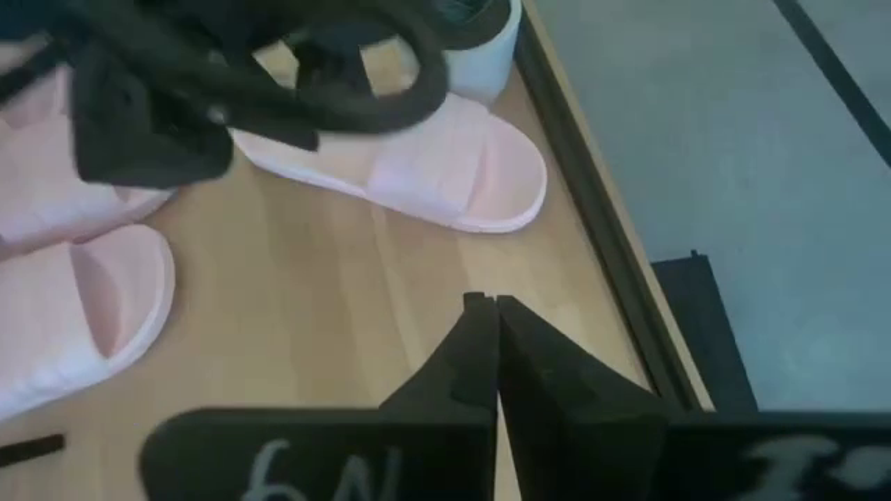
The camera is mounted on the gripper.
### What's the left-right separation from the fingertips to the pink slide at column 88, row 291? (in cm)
26.1 to the left

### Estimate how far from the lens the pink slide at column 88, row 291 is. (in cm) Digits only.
31.3

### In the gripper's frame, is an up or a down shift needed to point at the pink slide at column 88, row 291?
down

